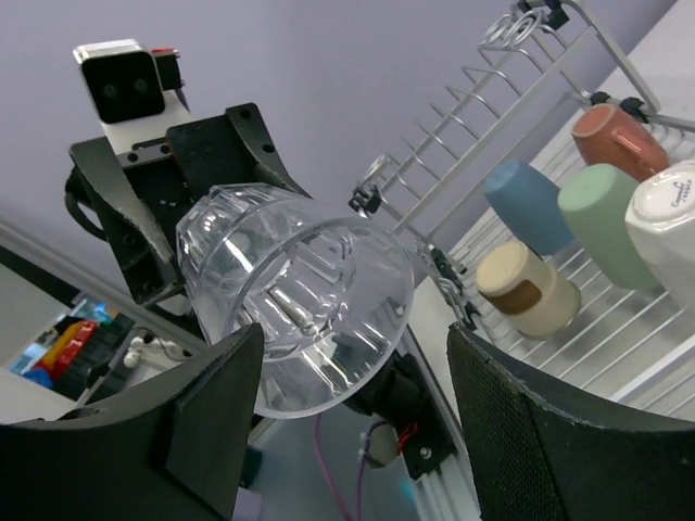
If a fog effect that thickens with distance were added to this image, which of the white cup seen at (659,216) or the cream-and-brown cup seen at (539,301) would look more washed out? Answer in JSON. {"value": "the cream-and-brown cup"}
Tapping the cream-and-brown cup seen at (539,301) on its right side as the camera sees it: will that move the cream-and-brown cup seen at (539,301) away from the white cup seen at (659,216)? Answer in JSON. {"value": "yes"}
Hauling the white cup seen at (659,216) over to the cream-and-brown cup seen at (539,301), which side of the white cup seen at (659,216) is the trailing side, left or right? Answer in JSON. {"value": "right"}
Moving your eyes upward from the bottom of the picture, which do you hit first: the cream-and-brown cup seen at (539,301) or the white cup seen at (659,216)? Answer in JSON. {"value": "the cream-and-brown cup"}
